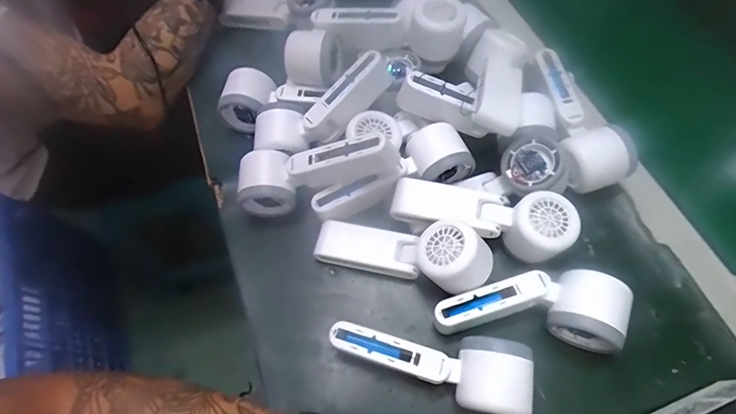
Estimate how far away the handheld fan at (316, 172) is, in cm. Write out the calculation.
Opposite edges: (237, 188), (399, 165)
Actual size ≈ 16.0 cm
Apparent size = √((399 − 237)² + (188 − 165)²) = 164 px
Focal length ≈ 410 px
Distance = focal length × actual size ÷ apparent size = 410 × 16.0 ÷ 164 = 40.0 cm
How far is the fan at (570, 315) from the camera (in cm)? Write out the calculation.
Opposite edges: (436, 305), (628, 328)
Actual size ≈ 17.3 cm
Apparent size = √((628 − 436)² + (328 − 305)²) = 193 px
Distance = focal length × actual size ÷ apparent size = 410 × 17.3 ÷ 193 = 36.8 cm
